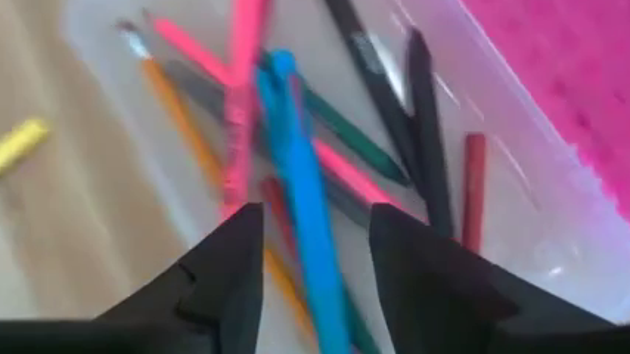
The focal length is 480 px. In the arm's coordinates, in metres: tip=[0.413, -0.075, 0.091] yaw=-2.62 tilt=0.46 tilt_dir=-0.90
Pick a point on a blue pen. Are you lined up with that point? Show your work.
Blue pen: pixel (307, 196)
Where the gripper would land: (315, 207)
Offset right in the image ~ -0.003 m
Offset up in the image ~ 0.004 m
Image right, in the arm's axes = (cos(yaw), sin(yaw)) = (cos(-2.62), sin(-2.62)) = (-0.867, -0.498)
Image up, in the arm's axes = (-sin(yaw), cos(yaw)) = (0.498, -0.867)
Move = offset right * image right + offset up * image up = -0.003 * (-0.867, -0.498) + 0.004 * (0.498, -0.867) = (0.005, -0.002) m
New position = tip + move = (0.413, -0.075) + (0.005, -0.002) = (0.418, -0.077) m
Distance to move = sqrt(0.005**2 + (-0.002)**2) = 0.005 m
Lined up (within 0.02 m)? 0.005 < 0.02, so yes
